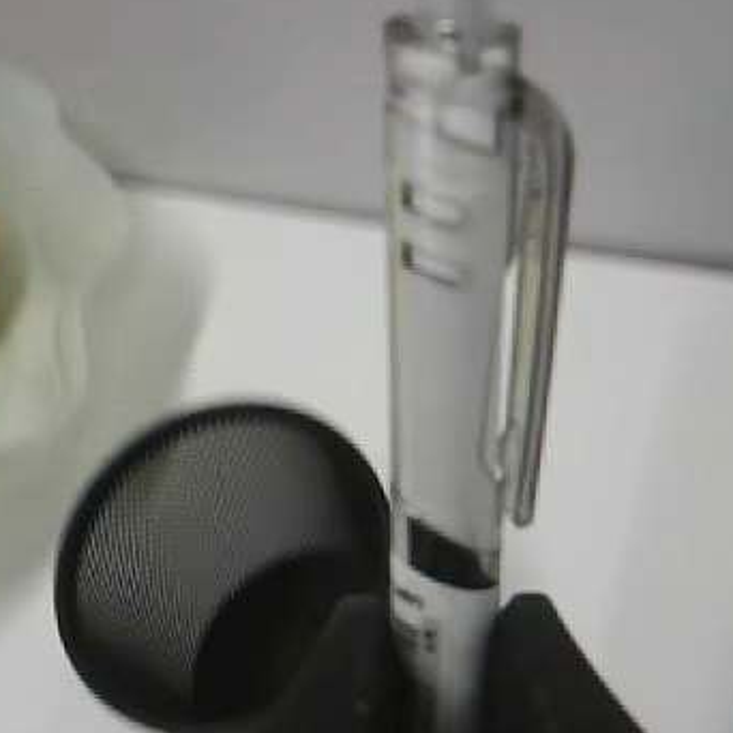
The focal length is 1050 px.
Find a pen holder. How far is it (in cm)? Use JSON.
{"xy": [219, 541], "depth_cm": 30.3}
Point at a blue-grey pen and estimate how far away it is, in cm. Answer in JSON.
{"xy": [481, 144], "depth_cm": 8.5}
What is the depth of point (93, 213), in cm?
37.3
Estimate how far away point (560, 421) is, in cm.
35.7
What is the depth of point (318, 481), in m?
0.286
